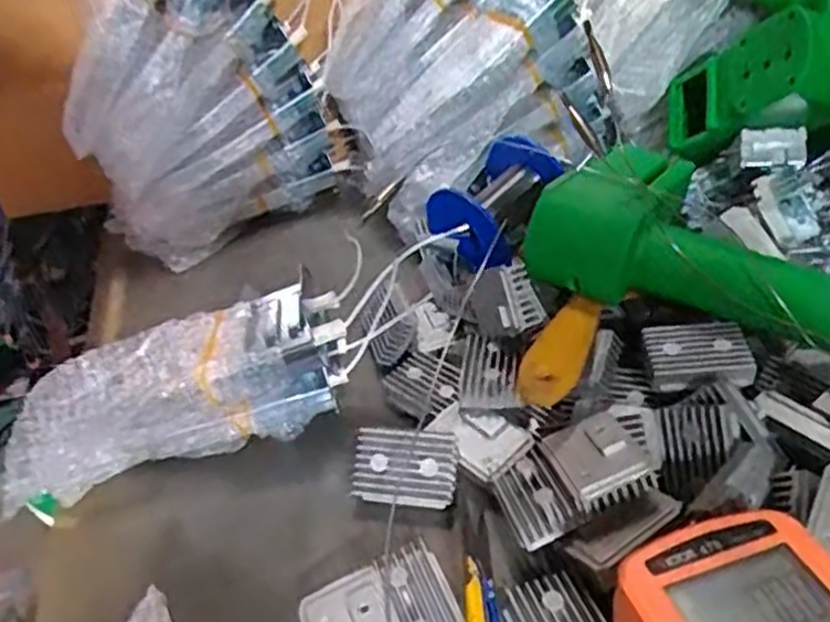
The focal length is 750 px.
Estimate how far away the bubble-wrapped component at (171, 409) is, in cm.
37.1
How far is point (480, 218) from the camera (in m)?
0.45
